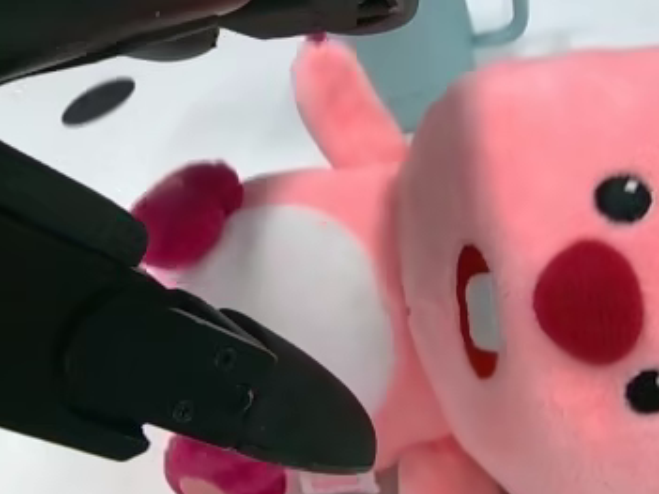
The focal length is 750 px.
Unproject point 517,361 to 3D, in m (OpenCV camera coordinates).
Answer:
(0.038, 0.023, 0.157)

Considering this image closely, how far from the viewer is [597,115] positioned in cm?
16.5

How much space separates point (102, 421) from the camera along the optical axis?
0.315 feet

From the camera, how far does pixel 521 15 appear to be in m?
0.384

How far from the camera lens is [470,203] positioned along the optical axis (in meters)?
0.165

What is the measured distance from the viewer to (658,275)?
5.90 inches

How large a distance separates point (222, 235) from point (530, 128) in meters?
0.077

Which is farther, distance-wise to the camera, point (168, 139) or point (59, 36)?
point (168, 139)

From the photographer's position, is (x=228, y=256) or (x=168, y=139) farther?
(x=168, y=139)

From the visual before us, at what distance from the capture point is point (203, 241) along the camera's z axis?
7.19 inches

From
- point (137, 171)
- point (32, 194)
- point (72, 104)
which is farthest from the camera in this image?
point (72, 104)

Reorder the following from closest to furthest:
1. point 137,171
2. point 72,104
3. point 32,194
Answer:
point 32,194, point 137,171, point 72,104

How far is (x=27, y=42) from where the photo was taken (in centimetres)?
6.6

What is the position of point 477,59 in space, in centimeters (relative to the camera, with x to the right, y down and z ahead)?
(8.0, -10.2, 40.3)

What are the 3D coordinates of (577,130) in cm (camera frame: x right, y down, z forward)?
(5.3, -2.5, 16.3)

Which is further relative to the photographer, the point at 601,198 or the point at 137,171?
the point at 137,171

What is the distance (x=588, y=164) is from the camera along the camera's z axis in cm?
15.9

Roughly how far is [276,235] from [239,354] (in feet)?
0.250

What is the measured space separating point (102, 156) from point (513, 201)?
1.139 ft

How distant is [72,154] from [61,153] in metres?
0.013

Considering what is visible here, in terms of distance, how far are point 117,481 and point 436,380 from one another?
0.136 metres

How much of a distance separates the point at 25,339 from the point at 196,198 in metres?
0.098

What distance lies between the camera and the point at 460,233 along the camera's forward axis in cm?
16.8
